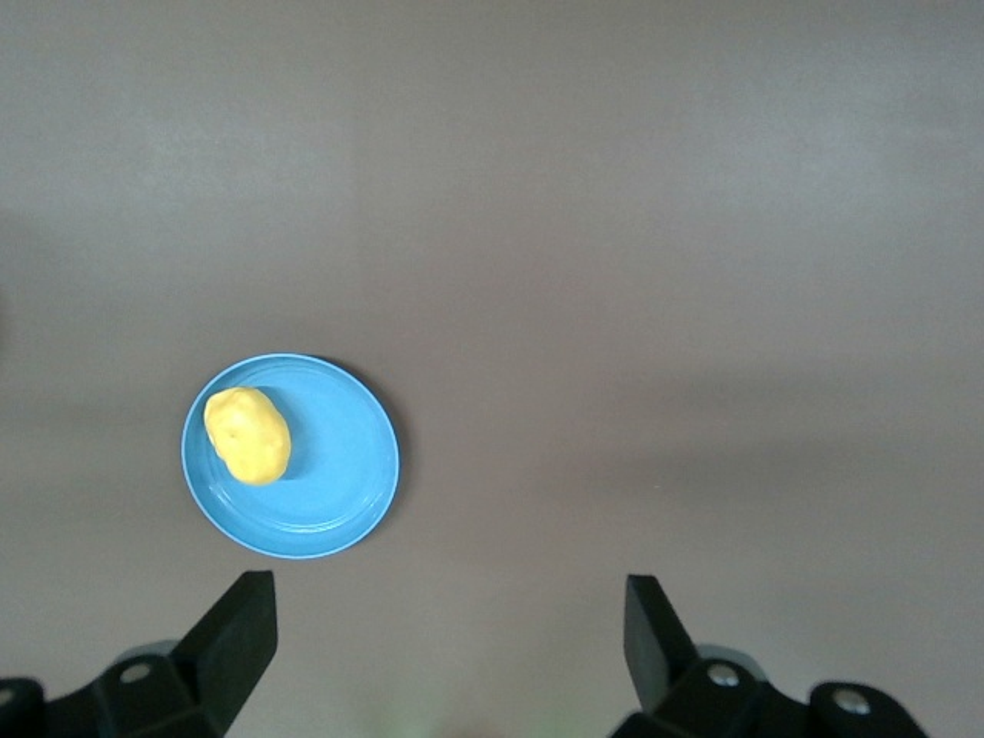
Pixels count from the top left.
* **the potato forward offset from the jaw tips along the gripper's axis:** 0.343 m
* **fingertip-to-potato lateral offset:** left 0.199 m
